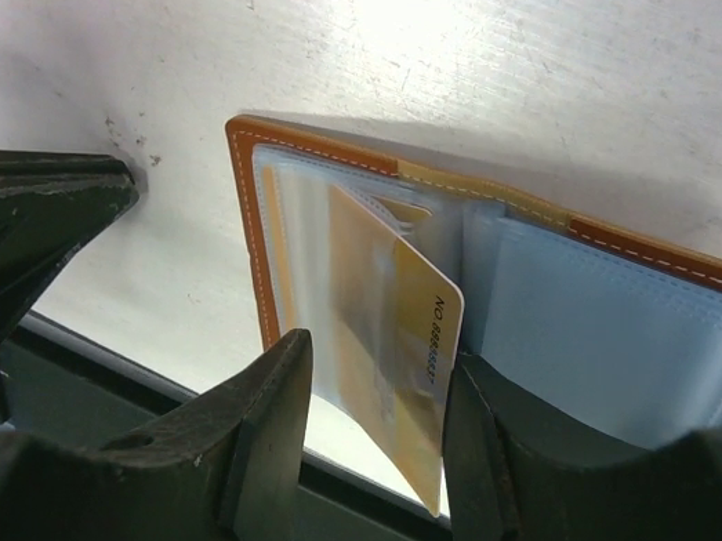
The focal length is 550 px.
Quick one: lateral offset from the jaws to the card holder at x=653, y=340, in cm? Answer in JSON. Positive means left.
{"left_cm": -6.9}
Depth reading at the card holder at x=653, y=340, in cm? Answer in JSON.
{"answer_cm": 13.1}
